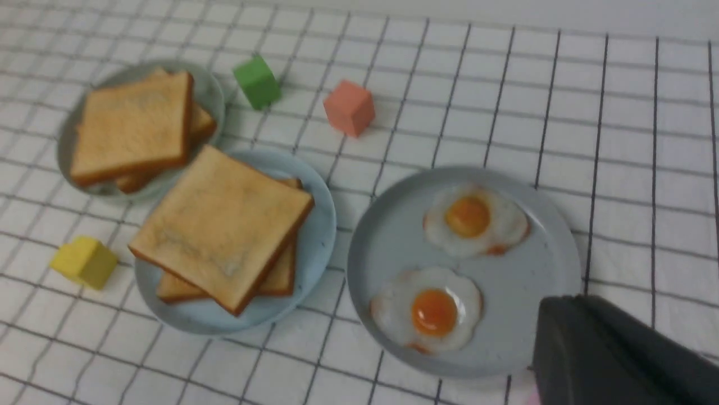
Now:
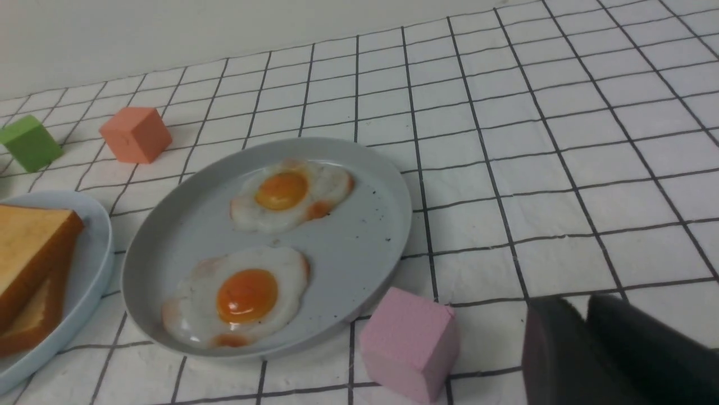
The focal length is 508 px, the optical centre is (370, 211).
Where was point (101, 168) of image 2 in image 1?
[315, 129]
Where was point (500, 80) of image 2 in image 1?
[687, 151]
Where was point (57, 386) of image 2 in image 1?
[295, 334]
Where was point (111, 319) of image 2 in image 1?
[331, 291]
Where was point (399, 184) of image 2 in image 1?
[570, 250]
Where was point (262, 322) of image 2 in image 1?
[442, 340]
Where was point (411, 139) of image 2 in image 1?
[589, 195]
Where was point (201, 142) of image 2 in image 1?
[400, 128]
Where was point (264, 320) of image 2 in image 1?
[444, 339]
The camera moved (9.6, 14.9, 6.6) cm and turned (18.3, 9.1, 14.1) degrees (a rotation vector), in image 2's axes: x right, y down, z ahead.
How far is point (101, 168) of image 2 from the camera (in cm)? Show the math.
In image 1: (315, 129)
Lens distortion: small
Without the rotation = (315, 129) rotated by (-18.3, -9.1, -14.1) degrees = (232, 318)
Parallax in y = 318 - 168 = 150 px
Pixels from centre = 318 - 211 = 107 px
Depth = (focal length · move down - pixels from centre · move ahead) / parallax = (508 · 14.9 - 107 · 6.6) / 150 = (7569.2 - 706.2) / 150 = 6863 / 150 = 45.8 cm
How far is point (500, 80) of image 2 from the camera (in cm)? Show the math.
In image 1: (687, 151)
Lens distortion: small
Without the rotation = (687, 151) rotated by (-18.3, -9.1, -14.1) degrees = (580, 251)
Parallax in y = 251 - 80 = 171 px
Pixels from centre = 251 - 211 = 40 px
Depth = (focal length · move down - pixels from centre · move ahead) / parallax = (508 · 14.9 - 40 · 6.6) / 171 = (7569.2 - 264) / 171 = 7305.2 / 171 = 42.7 cm
